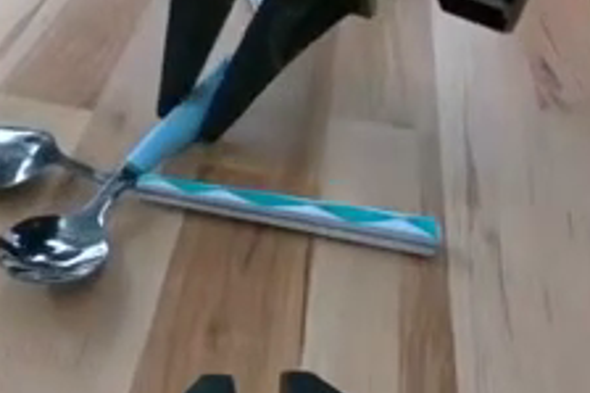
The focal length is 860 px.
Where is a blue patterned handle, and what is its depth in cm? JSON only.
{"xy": [372, 228], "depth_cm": 27.4}
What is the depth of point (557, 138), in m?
0.343
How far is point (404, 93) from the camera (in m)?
0.357
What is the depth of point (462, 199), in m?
0.305
